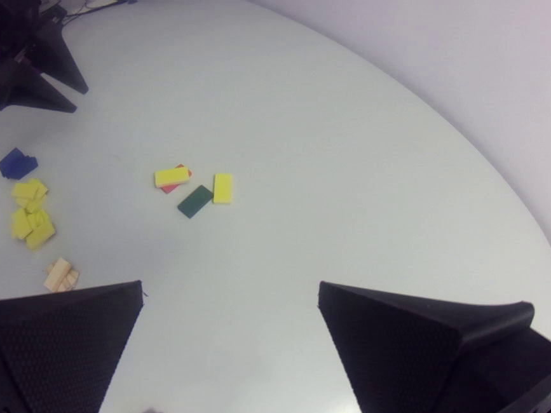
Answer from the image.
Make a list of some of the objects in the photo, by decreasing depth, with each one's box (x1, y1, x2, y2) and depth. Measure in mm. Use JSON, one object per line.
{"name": "yellow block", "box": [212, 173, 232, 204], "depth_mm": 355}
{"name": "yellow block", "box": [154, 167, 189, 187], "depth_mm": 354}
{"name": "dark green block", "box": [177, 185, 213, 219], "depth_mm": 348}
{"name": "yellow block", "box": [11, 182, 38, 200], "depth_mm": 313}
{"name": "yellow block", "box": [25, 220, 55, 251], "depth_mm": 302}
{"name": "yellow block", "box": [11, 208, 32, 239], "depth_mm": 295}

